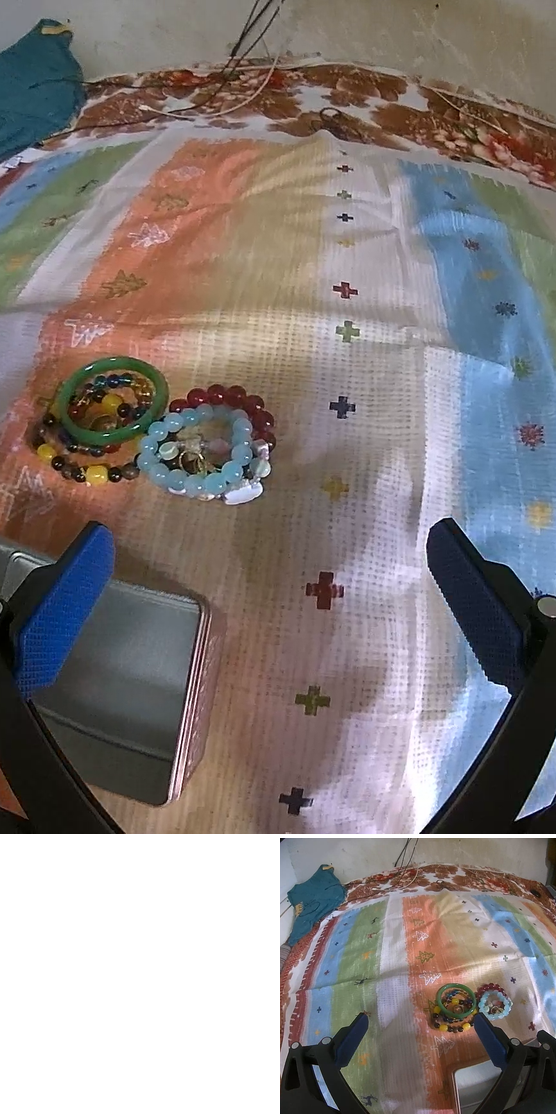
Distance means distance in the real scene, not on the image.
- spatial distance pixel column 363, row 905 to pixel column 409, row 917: 27.3 centimetres
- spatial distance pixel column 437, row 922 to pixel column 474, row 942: 12.6 centimetres
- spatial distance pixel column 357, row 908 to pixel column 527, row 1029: 70.8 centimetres
